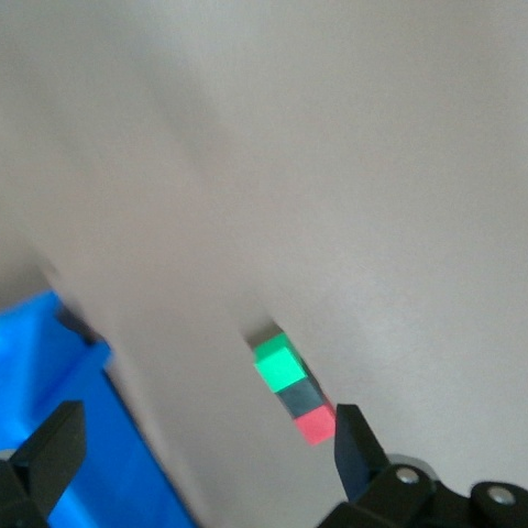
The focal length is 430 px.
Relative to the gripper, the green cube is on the right.
